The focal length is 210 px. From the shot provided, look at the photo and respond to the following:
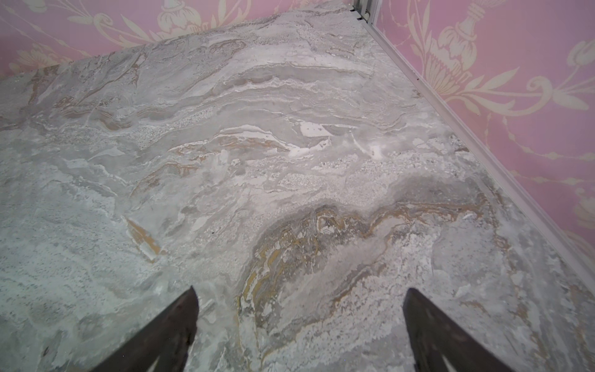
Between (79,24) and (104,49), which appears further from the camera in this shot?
(104,49)

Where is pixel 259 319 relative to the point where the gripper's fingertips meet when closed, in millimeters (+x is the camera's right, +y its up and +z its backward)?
(-28, -42, -56)

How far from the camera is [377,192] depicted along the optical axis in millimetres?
192

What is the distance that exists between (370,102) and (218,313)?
24.7 cm

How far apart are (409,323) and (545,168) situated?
24.7 cm

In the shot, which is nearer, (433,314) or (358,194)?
(433,314)

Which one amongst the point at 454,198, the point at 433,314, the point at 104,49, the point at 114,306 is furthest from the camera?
the point at 104,49

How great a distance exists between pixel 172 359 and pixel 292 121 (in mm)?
206

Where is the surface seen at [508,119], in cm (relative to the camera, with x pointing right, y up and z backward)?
(23.7, 6.6, -23.4)

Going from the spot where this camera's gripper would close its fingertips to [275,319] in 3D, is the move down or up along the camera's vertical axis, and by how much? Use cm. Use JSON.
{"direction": "down", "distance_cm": 4.2}

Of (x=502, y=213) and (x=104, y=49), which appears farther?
(x=104, y=49)

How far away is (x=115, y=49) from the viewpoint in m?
0.337

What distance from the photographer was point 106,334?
0.152 meters

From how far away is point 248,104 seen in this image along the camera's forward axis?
0.834ft

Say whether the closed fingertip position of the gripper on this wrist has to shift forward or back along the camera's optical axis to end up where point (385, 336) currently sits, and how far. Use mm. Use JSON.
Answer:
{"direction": "forward", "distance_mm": 48}

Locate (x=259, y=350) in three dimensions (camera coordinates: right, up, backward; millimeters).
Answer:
(-26, -107, -143)

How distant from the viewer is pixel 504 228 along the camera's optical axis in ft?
0.567

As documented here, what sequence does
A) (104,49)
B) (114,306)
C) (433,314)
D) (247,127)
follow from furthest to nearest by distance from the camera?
(104,49) > (247,127) > (114,306) > (433,314)

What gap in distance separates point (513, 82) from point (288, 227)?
0.276m

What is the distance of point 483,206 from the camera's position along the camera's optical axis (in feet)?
0.596

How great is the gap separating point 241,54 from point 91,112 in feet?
0.666

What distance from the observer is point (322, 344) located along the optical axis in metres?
0.143

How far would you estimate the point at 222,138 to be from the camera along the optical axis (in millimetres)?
231

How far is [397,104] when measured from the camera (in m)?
0.242

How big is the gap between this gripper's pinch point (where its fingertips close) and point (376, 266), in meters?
0.093

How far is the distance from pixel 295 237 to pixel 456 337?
0.122m

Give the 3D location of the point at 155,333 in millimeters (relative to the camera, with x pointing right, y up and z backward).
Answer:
(-49, -49, -72)
